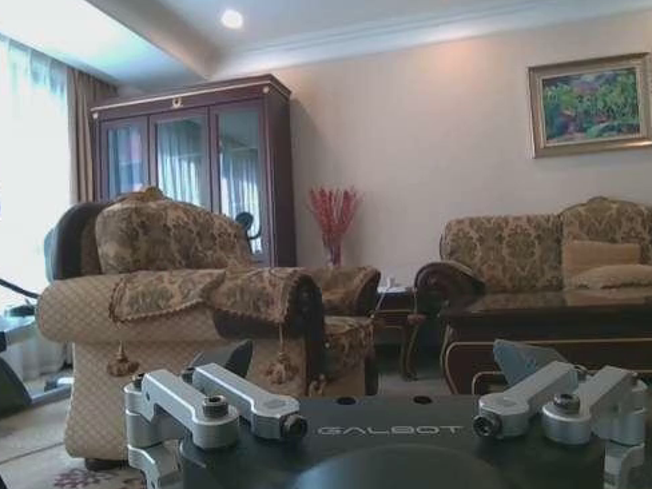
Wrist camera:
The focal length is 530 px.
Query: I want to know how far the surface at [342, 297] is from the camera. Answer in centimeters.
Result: The range from the camera to the surface at [342, 297] is 233.0 cm.
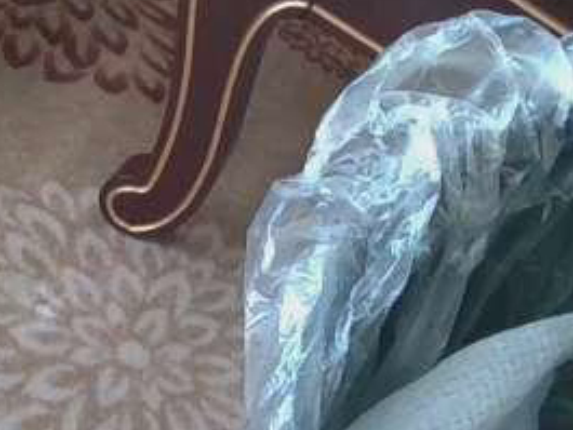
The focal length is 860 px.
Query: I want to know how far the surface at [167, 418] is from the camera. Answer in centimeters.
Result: The range from the camera to the surface at [167, 418] is 73.7 cm.
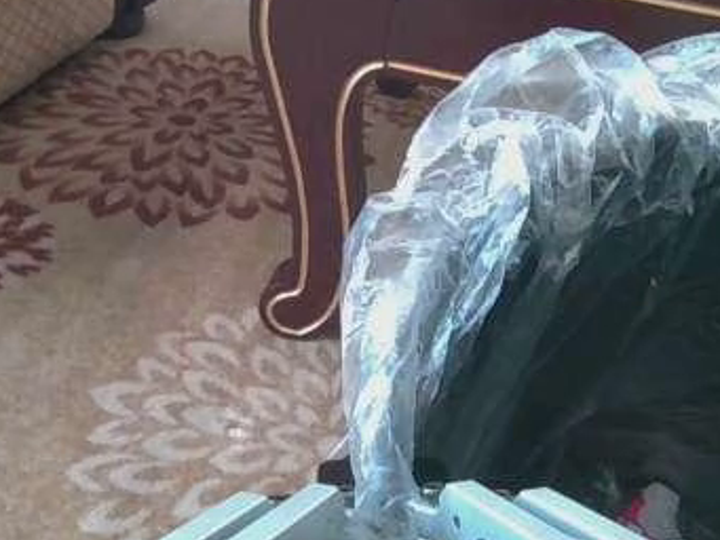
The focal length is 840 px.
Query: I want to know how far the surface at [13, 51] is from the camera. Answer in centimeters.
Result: The range from the camera to the surface at [13, 51] is 109.4 cm.
